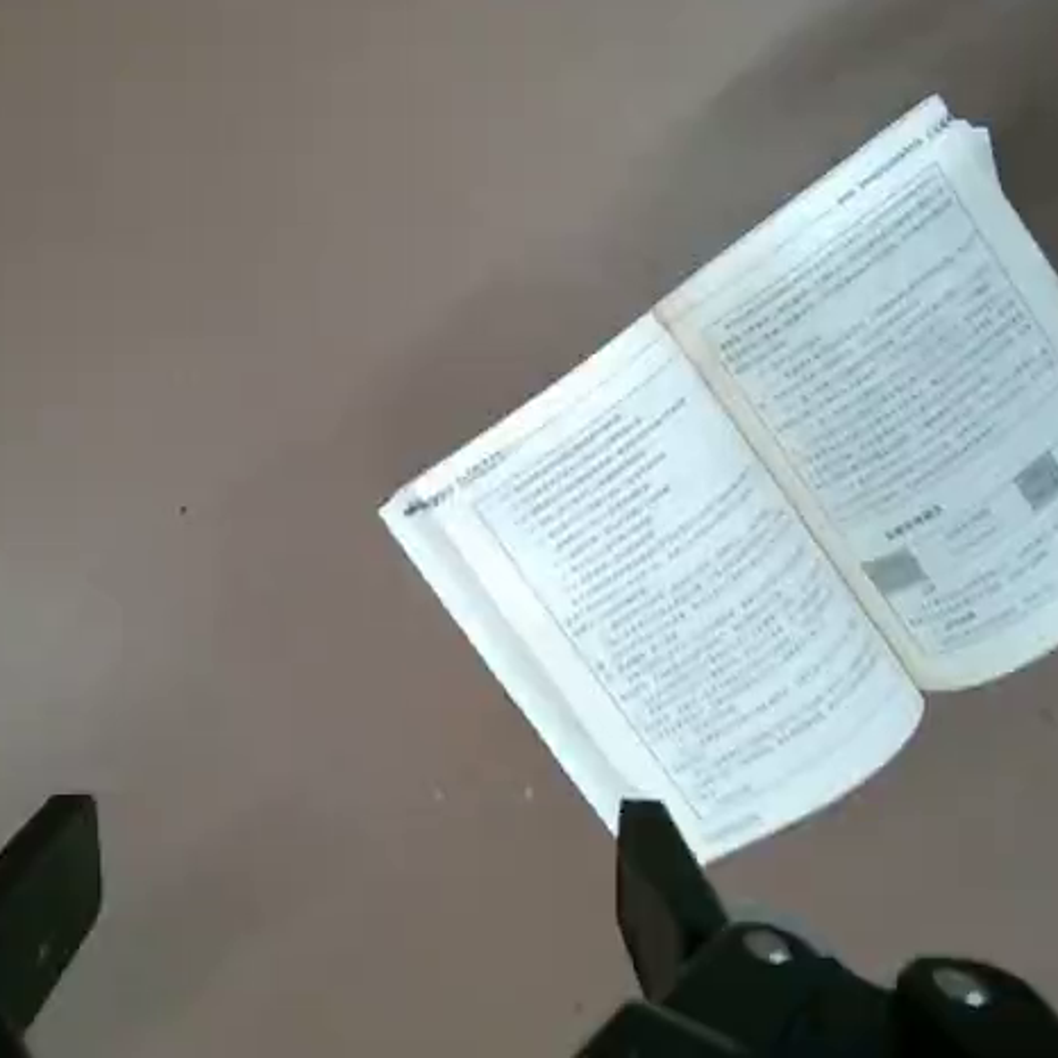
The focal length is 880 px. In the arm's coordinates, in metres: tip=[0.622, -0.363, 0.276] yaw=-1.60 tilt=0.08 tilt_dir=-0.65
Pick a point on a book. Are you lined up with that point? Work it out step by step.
Book: at (770, 582)
Where the gripper would land: (376, 593)
Offset right in the image ≈ 0.182 m
Offset up in the image ≈ 0.009 m
Image right, in the arm's axes = (cos(yaw), sin(yaw)) = (cos(-1.60), sin(-1.60)) = (-0.029, -1.000)
Image up, in the arm's axes = (-sin(yaw), cos(yaw)) = (1.000, -0.029)
Move = offset right × image right + offset up × image up = 0.182 × (-0.029, -1.000) + 0.009 × (1.000, -0.029) = (0.004, -0.182) m
Goal = tip + move = (0.622, -0.363) + (0.004, -0.182) = (0.626, -0.545) m
Length of the move = √(0.004² + (-0.182)²) = 0.182 m
Lined up (within 0.02 m)? 0.182 ≥ 0.02, so no
